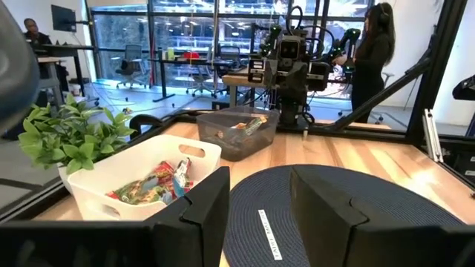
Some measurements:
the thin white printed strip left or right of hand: right
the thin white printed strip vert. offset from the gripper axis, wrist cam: down by 187 millimetres
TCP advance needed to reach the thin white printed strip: 154 millimetres
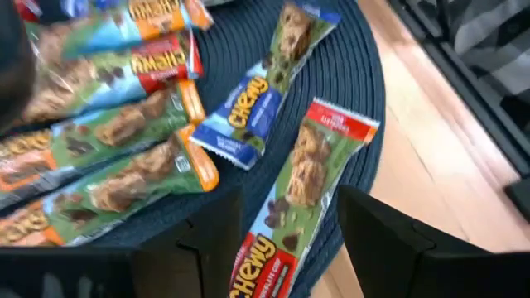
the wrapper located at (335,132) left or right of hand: right
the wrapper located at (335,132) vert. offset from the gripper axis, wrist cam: up by 11 millimetres
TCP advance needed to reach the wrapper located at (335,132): 59 millimetres
